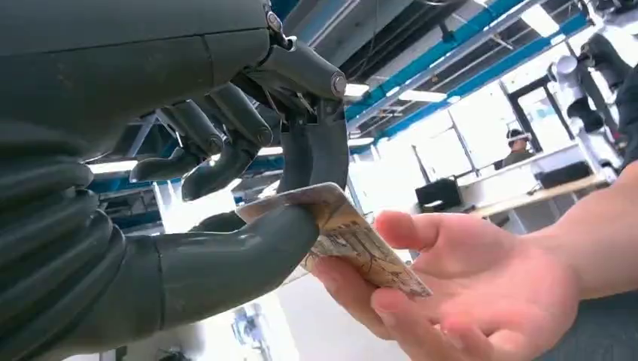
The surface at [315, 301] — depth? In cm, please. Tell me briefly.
The surface at [315, 301] sits 38.6 cm from the camera.

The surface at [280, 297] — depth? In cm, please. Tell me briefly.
The surface at [280, 297] sits 36.0 cm from the camera.

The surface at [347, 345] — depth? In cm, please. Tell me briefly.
The surface at [347, 345] sits 39.9 cm from the camera.

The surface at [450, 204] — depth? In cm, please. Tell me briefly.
The surface at [450, 204] sits 274.0 cm from the camera.

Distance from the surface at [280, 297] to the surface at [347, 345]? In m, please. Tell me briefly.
The surface at [347, 345] and the surface at [280, 297] are 0.114 m apart.

